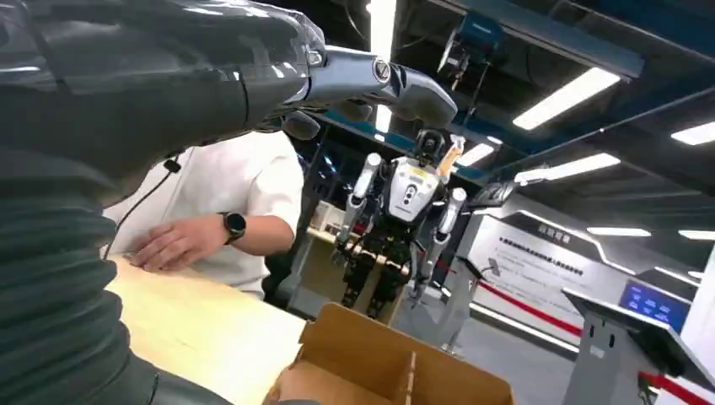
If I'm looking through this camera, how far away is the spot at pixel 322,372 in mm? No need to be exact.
347
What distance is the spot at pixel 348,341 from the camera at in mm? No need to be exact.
349
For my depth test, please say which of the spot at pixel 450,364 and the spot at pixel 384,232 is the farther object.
spot at pixel 384,232
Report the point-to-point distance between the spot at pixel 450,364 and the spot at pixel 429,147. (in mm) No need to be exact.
2079
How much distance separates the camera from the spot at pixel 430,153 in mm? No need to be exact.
2313
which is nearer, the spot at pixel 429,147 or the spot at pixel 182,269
spot at pixel 182,269
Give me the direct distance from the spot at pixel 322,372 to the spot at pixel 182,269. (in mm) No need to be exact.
459
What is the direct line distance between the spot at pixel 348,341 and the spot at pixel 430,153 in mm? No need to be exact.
2064
